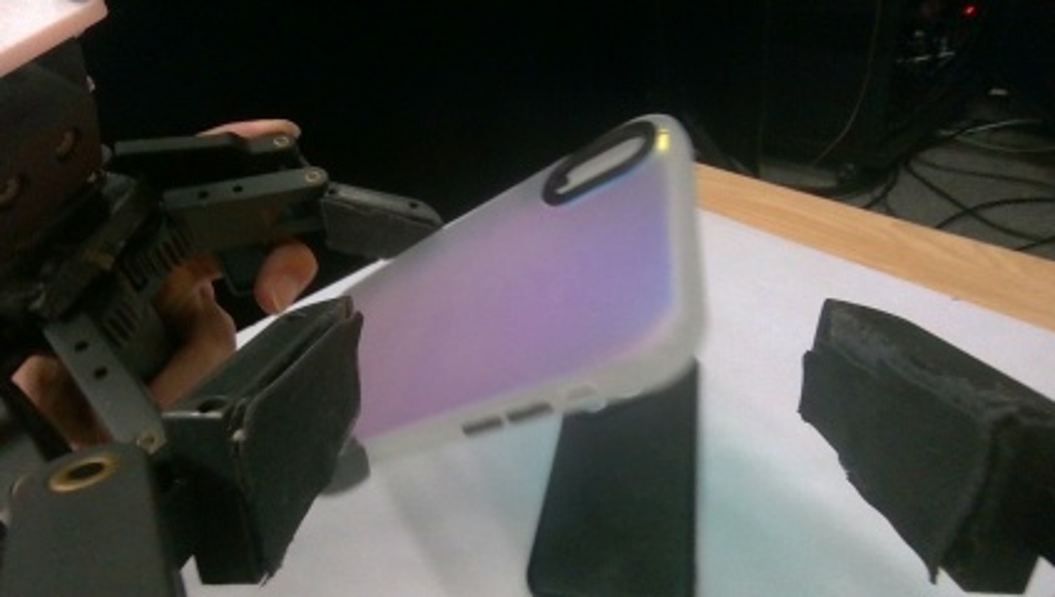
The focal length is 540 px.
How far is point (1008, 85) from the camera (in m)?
1.60
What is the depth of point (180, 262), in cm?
16.7
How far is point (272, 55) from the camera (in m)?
0.94
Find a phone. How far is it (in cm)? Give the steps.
Position in the image: (615, 496)
Opposite edges: (547, 478), (694, 481)
Apparent size = √((694 - 547)² + (481 - 478)²) = 147 px
Real size ≈ 7.6 cm
Depth = focal length × real size / apparent size = 540 × 7.6 / 147 = 27.9 cm
